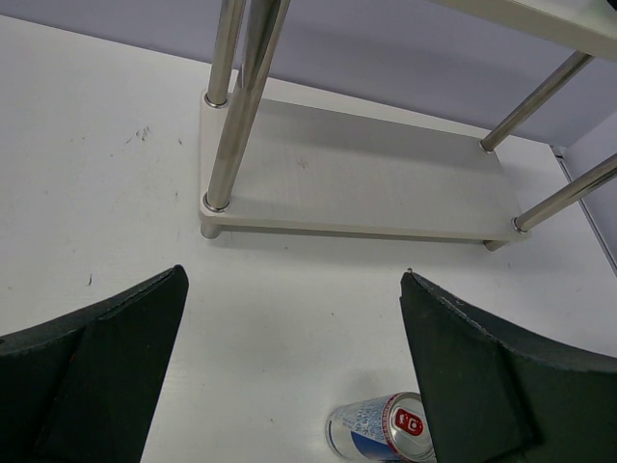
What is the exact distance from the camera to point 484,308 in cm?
56.5

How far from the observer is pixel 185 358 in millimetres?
393

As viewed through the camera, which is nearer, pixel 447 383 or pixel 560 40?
pixel 447 383

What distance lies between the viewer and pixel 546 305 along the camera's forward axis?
612 millimetres

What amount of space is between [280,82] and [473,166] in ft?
1.160

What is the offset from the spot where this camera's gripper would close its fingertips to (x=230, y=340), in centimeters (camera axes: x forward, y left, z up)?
(26.8, 7.9, -10.0)

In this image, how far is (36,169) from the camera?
0.434 metres

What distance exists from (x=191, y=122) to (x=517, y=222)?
20.17 inches

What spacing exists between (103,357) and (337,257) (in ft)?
1.438

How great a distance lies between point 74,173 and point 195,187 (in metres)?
0.140

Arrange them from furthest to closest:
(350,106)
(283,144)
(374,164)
(350,106), (374,164), (283,144)

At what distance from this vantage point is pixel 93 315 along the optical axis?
94mm

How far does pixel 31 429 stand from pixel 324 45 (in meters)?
0.640

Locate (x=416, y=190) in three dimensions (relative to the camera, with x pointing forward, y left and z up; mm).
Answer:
(540, -157, 62)

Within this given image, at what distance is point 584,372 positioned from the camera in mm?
52

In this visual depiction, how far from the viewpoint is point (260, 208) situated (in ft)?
1.422

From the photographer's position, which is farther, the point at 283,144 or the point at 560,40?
the point at 283,144

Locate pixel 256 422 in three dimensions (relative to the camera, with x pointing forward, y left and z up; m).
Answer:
(0.387, 0.052, -0.195)

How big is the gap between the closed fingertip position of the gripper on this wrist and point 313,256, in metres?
0.358

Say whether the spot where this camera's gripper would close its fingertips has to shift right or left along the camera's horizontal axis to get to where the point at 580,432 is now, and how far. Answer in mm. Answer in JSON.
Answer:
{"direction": "right", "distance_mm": 47}

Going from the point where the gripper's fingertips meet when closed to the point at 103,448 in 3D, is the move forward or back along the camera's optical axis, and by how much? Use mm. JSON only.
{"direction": "back", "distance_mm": 59}

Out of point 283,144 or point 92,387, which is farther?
point 283,144

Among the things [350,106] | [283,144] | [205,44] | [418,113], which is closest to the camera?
[283,144]

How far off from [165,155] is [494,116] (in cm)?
66.1

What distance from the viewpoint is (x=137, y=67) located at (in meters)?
0.557

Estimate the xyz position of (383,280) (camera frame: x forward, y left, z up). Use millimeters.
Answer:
(526, -106, -64)

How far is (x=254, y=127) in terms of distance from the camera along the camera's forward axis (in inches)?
19.37
